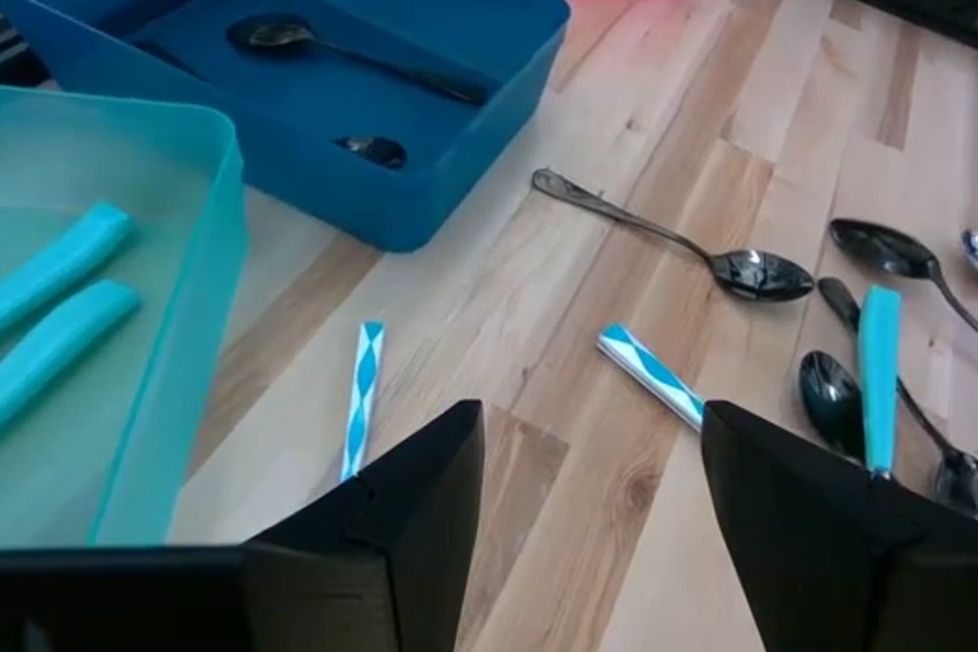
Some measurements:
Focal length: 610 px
(1) To retreat from the teal handle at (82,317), should a gripper at the image's centre head left or right in the picture?
Solution: right
(2) Suppose two copies of the teal handle slid sideways at the same speed in opposite directions. Which way, right or left, is the one that exits the photo first going?
Solution: left
